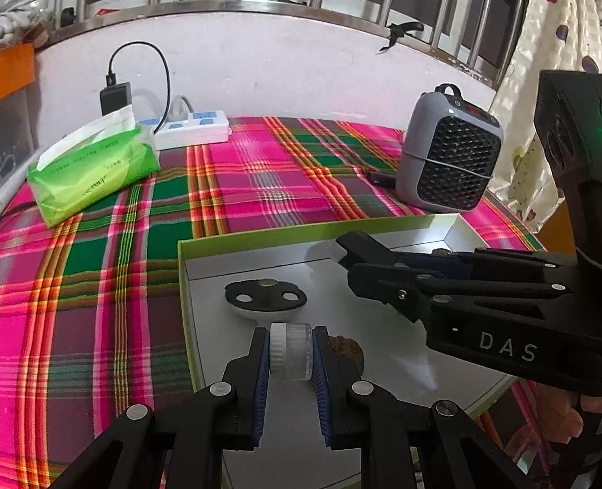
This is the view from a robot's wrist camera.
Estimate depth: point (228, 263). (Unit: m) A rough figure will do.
Close to 0.17 meters.
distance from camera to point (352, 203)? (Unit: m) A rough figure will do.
Estimated at 0.27 meters.
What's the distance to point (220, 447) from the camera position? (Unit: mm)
I'd estimate 58 millimeters.
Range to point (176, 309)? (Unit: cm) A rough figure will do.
15 centimeters from the camera.
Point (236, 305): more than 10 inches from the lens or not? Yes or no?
no
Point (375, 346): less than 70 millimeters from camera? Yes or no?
no
